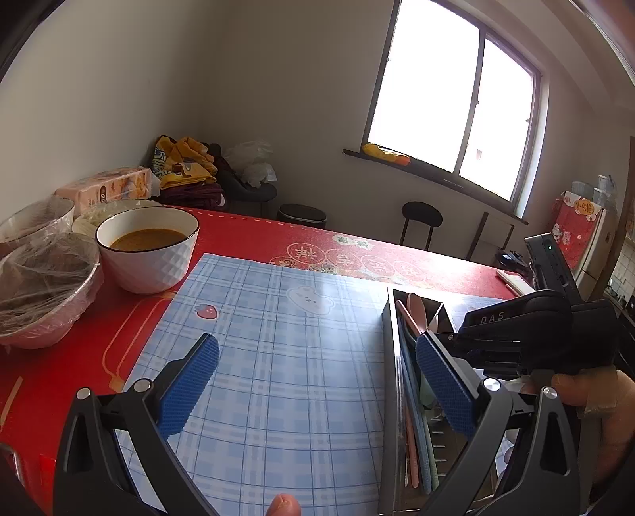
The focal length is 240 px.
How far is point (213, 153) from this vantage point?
0.900m

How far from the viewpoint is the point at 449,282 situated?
0.484m

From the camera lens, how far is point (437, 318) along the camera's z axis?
0.310 m

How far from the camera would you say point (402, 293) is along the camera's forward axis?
12.67 inches

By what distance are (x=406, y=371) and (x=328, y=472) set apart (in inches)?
5.33

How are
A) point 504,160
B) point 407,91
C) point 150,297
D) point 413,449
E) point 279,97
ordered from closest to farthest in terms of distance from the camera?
point 413,449
point 150,297
point 279,97
point 407,91
point 504,160

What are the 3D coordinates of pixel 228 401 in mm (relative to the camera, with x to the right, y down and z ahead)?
(-74, 116, 174)

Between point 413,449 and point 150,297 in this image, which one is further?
point 150,297

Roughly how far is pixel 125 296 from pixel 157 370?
12.6 centimetres

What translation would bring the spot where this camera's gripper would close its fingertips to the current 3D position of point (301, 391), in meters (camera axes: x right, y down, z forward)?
(-0.013, 0.081, 0.071)

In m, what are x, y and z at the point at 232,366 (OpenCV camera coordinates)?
(-0.078, 0.096, 0.207)

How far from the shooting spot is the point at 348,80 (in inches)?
38.38

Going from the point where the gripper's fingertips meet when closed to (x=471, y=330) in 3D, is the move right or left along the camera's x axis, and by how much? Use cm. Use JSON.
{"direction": "right", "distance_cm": 11.9}

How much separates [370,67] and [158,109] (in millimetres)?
1020

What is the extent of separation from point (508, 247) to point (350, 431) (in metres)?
1.977

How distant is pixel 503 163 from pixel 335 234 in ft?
5.600

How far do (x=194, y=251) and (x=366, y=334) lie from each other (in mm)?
293

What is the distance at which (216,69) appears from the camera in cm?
87.5

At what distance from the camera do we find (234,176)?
2.861 ft

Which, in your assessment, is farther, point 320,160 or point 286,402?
point 320,160

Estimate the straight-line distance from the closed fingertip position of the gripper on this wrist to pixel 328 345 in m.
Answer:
0.142

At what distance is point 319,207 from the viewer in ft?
4.129

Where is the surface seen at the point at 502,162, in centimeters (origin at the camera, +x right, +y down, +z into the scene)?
(139.8, -76.4, 131.8)

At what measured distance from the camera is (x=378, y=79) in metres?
1.008

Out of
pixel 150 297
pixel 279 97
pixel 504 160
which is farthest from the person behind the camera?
pixel 504 160

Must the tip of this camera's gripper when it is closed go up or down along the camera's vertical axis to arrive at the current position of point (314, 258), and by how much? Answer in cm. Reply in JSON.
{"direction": "up", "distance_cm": 4.5}

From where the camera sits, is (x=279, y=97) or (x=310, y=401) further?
(x=279, y=97)
